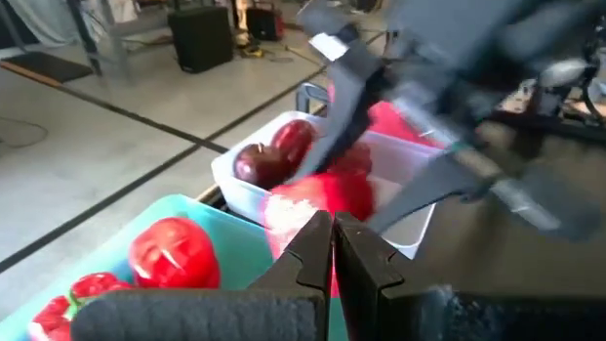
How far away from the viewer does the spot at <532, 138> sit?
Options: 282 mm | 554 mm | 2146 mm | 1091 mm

554 mm

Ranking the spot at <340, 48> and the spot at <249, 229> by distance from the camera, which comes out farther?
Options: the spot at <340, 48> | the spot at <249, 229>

the spot at <249, 229>

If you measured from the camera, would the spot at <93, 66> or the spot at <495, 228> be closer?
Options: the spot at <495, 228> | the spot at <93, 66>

the spot at <495, 228>

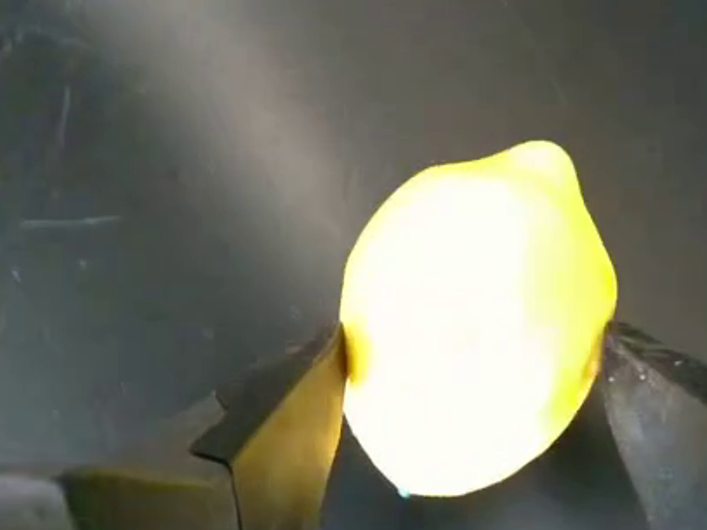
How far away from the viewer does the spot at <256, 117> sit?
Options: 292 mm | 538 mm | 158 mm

158 mm

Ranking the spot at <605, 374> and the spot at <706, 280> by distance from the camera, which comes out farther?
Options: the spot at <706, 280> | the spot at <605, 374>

the spot at <706, 280>

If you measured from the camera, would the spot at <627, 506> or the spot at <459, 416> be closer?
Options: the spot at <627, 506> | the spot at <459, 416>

the spot at <459, 416>

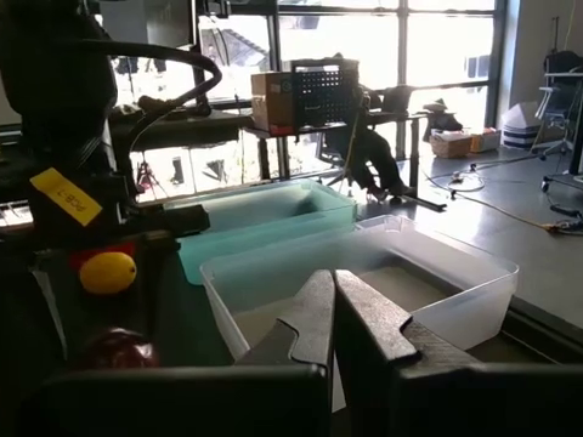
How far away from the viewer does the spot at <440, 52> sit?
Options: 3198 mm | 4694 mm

4694 mm

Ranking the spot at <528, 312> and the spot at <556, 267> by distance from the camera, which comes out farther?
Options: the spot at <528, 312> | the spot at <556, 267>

the spot at <556, 267>

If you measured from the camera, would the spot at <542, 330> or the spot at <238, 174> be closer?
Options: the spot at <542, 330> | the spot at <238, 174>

the spot at <542, 330>

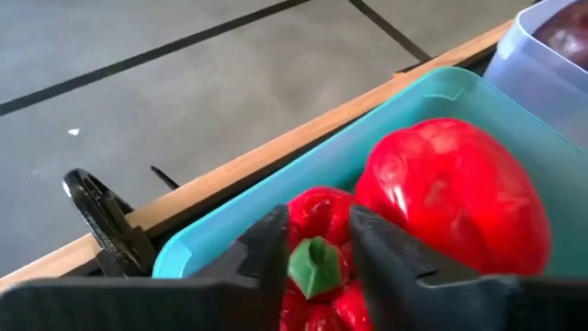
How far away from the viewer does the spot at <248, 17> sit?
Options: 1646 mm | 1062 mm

1646 mm

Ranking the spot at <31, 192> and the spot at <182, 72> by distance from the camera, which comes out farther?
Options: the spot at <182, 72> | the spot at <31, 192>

the spot at <182, 72>

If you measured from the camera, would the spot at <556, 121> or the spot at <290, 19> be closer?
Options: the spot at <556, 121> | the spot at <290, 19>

the spot at <556, 121>

